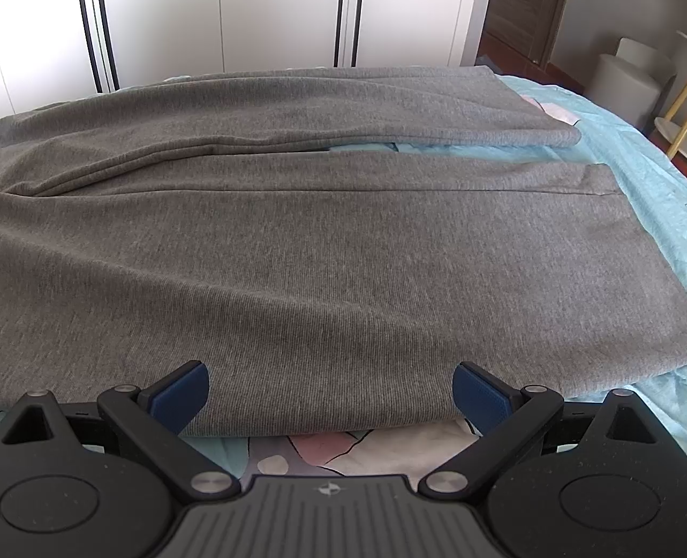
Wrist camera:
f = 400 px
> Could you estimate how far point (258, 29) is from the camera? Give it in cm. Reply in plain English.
The camera sees point (258, 29) at a depth of 111.2 centimetres.
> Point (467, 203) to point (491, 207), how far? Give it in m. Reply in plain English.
The estimated distance from point (491, 207) to point (467, 203) is 0.020 metres.
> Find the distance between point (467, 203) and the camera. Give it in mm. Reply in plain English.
In camera coordinates, point (467, 203) has a depth of 294 millimetres.
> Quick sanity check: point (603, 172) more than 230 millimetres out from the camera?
yes
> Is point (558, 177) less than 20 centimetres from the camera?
no
